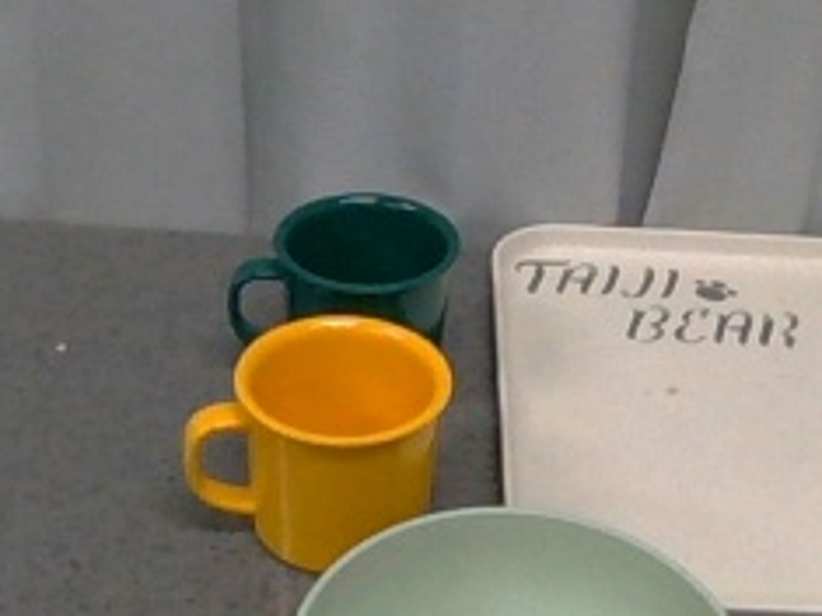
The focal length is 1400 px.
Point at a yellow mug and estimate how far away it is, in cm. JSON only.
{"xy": [337, 407], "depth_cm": 52.8}
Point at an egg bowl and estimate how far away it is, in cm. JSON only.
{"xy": [561, 582], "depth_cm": 45.9}
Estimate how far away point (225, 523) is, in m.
0.533
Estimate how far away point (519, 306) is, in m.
0.676
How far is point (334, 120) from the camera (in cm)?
69.7
